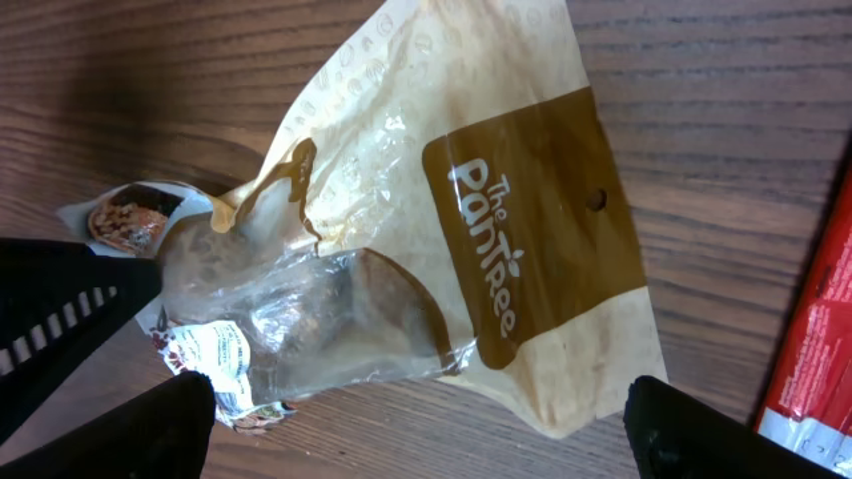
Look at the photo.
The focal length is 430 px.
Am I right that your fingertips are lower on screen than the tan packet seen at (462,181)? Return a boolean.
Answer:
True
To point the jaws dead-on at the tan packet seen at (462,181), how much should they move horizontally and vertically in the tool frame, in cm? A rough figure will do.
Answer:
Right: 1 cm, then up: 4 cm
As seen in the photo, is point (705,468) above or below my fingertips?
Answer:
Below
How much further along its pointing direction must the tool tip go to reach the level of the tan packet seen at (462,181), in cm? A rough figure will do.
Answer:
About 4 cm
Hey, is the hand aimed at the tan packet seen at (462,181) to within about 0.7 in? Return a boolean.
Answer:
False
